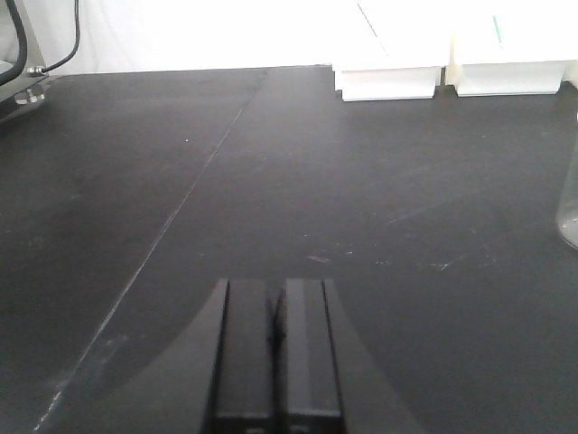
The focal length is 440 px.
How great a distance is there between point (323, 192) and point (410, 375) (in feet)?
0.71

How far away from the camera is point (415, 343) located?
0.27 meters

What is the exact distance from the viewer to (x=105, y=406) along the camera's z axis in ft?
0.22

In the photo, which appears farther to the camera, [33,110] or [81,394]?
[33,110]

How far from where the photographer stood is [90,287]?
34.4 cm

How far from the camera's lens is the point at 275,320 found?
0.315 feet

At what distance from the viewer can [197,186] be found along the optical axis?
474mm

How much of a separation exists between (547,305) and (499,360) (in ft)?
0.20

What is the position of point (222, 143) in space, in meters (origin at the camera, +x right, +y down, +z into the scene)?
(-0.073, -0.068, 0.571)

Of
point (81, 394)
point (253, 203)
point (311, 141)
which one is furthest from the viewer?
point (311, 141)

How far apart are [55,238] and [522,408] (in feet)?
1.25

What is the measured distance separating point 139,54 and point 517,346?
0.83 metres

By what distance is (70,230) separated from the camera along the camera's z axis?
1.379 ft

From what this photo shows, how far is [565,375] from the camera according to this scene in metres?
0.24

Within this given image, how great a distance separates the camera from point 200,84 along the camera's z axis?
80.8 cm

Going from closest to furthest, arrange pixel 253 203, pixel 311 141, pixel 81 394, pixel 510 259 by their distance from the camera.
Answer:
1. pixel 81 394
2. pixel 510 259
3. pixel 253 203
4. pixel 311 141

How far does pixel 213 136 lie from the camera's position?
592 mm

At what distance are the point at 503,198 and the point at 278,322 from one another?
362 mm

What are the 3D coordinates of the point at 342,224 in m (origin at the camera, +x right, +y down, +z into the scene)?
(0.055, 0.024, 0.385)

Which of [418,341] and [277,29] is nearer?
[418,341]

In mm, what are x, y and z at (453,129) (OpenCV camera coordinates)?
(208, -80, 536)

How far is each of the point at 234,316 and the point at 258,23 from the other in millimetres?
820

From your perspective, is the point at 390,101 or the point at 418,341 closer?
the point at 418,341
